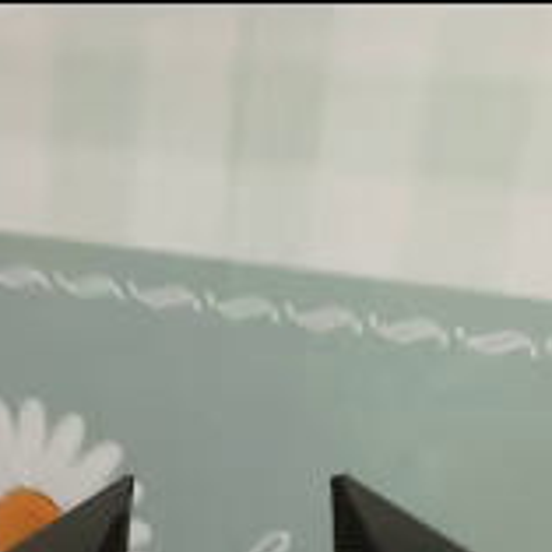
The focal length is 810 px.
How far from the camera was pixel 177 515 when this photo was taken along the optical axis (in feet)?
1.210

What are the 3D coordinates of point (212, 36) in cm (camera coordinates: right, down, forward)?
(-2.8, -10.3, 35.8)

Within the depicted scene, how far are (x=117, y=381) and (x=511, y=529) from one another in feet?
0.616

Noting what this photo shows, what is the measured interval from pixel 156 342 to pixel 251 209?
76 millimetres

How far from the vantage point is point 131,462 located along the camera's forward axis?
1.222 ft

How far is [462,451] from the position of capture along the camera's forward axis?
13.80 inches

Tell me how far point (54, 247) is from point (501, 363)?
0.208m

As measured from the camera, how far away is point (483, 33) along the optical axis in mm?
341

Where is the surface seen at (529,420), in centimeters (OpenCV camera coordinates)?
(10.7, 6.2, 34.6)

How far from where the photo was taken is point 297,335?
14.17 inches

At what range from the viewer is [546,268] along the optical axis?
343 mm

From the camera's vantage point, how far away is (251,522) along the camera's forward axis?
0.364 metres

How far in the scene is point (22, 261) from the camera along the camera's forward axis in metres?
0.378

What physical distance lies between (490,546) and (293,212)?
0.554 feet

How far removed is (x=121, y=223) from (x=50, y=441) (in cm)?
11.0

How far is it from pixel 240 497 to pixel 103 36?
21.7cm

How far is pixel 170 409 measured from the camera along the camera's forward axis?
37.0cm

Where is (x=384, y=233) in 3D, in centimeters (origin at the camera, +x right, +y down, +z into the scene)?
(4.7, -1.8, 35.2)
